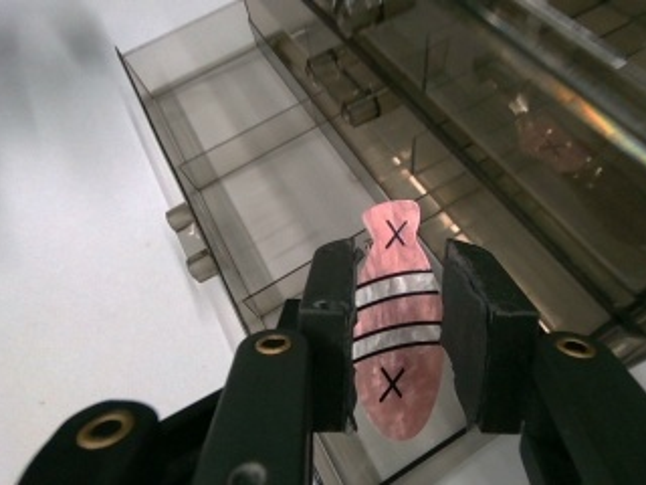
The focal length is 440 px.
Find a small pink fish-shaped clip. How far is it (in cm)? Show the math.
Location: (398, 354)
Endpoints: (398, 201), (398, 439)
Size in pixels = 439 - 201 = 238 px
True size ≈ 4.8 cm
Depth = focal length × true size / size in pixels = 440 × 4.8 / 238 = 8.9 cm
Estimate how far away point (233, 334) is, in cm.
16.6
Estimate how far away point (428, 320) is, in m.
0.087
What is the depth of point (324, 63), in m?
0.152
